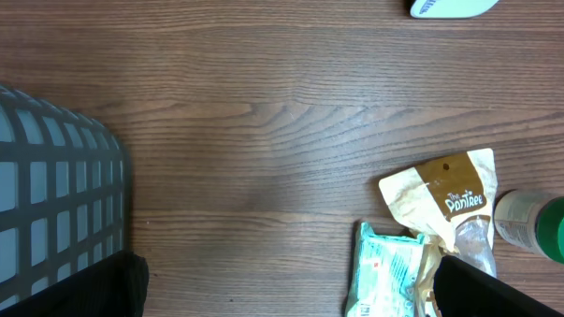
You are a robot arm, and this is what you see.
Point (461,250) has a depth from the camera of 312 mm.
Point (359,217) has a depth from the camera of 350 mm.
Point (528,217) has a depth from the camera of 301 mm.
